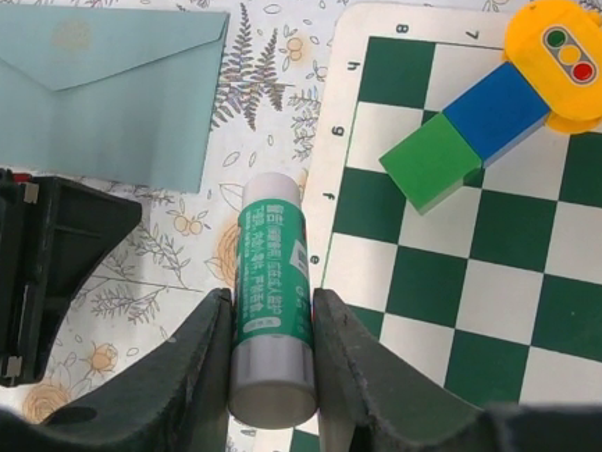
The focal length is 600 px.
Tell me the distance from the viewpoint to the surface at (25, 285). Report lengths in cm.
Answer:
27.7 centimetres.
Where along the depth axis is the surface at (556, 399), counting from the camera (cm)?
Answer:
30.1 centimetres.
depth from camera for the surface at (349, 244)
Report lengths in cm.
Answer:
33.4 centimetres.
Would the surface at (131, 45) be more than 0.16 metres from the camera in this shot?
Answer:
Yep.
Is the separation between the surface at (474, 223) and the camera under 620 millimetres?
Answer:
Yep.
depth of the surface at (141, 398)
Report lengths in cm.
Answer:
8.0 centimetres.
